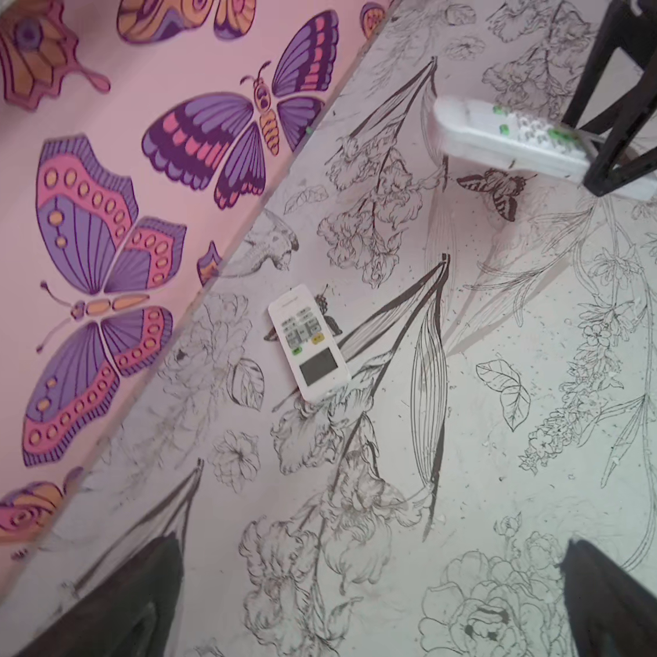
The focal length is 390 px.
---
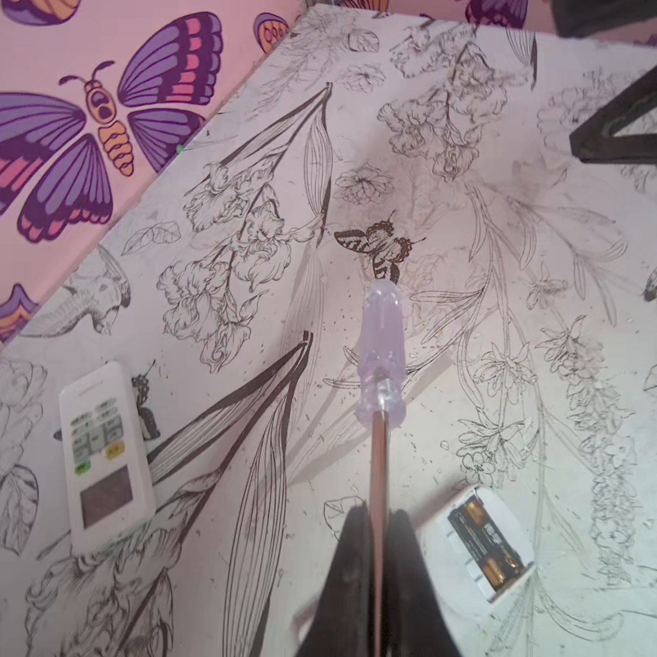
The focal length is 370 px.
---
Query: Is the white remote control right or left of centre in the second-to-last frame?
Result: right
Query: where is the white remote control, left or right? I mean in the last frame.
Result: left
